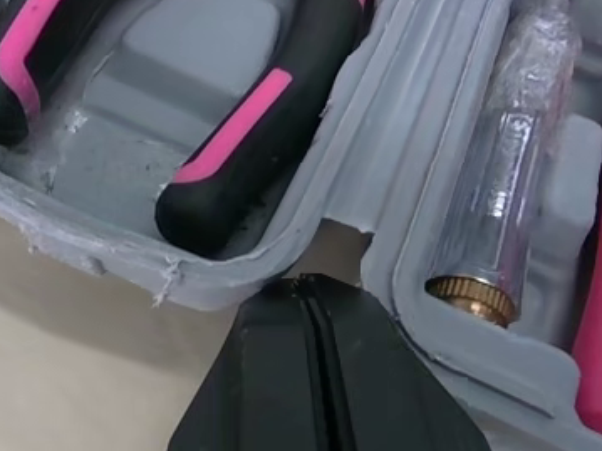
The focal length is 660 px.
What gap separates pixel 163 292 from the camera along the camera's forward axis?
0.276ft

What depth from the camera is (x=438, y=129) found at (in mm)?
100

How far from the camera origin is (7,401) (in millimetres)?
99

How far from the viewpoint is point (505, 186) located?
10.2 centimetres

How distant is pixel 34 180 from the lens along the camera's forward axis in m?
0.101

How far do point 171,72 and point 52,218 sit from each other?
4.1 cm

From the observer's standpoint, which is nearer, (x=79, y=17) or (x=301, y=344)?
(x=301, y=344)

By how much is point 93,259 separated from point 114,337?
0.081 ft

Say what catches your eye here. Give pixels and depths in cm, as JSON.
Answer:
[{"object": "pliers", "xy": [289, 81], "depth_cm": 10.2}]

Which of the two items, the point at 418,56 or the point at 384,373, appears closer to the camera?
the point at 384,373

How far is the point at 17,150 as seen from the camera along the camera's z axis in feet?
0.333

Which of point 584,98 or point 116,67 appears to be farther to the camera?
point 584,98

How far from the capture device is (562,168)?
114 millimetres

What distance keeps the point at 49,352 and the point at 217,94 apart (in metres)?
0.051

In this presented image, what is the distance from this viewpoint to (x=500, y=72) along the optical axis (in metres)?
0.114

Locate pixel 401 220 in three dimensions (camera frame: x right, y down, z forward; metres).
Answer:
(0.014, -0.001, 0.092)

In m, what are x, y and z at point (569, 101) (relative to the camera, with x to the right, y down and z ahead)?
(0.053, -0.025, 0.134)

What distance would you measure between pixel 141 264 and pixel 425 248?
0.038 metres
